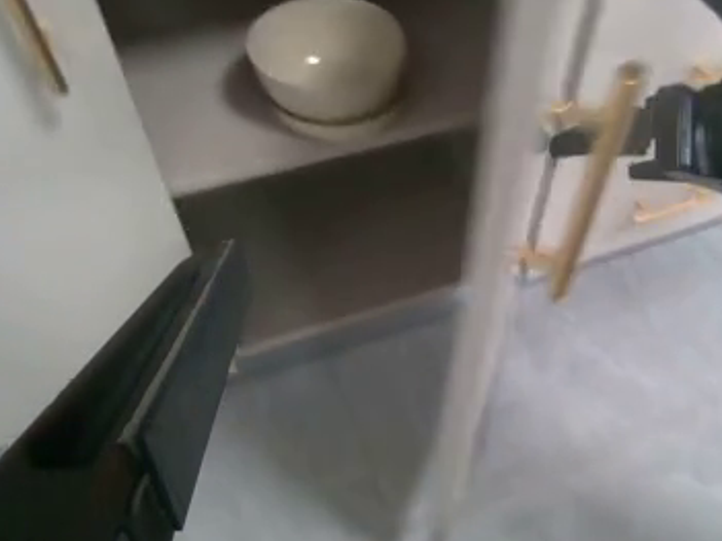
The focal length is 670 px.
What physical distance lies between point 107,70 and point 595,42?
1.426 feet

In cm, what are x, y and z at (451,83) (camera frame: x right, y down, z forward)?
(9.5, -19.6, 69.6)

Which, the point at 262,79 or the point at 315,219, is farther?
the point at 315,219

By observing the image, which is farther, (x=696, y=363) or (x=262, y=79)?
(x=696, y=363)

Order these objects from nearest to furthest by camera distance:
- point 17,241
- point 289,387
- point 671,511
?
point 17,241 < point 671,511 < point 289,387

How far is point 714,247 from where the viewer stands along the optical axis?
1072mm

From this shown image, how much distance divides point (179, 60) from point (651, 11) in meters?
0.48

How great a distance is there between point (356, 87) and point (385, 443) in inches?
18.92

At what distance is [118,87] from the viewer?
0.50 meters

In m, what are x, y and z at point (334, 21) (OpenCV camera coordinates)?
(-0.024, -0.243, 0.667)

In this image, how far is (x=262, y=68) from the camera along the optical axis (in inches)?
24.12

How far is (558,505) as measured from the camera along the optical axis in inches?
32.56

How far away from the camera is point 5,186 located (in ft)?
1.76

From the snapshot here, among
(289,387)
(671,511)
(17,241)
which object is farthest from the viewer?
(289,387)

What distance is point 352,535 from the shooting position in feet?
2.70

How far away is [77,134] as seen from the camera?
52.3 cm

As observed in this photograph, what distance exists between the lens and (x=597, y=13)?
0.61m

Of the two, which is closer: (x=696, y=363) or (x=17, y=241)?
(x=17, y=241)

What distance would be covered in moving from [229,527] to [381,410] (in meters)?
0.24

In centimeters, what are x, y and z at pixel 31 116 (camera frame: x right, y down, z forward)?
(-22.7, -10.7, 49.9)

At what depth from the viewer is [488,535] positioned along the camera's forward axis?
810 millimetres

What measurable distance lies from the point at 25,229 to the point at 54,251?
3.7 cm

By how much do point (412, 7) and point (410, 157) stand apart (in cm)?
26.2
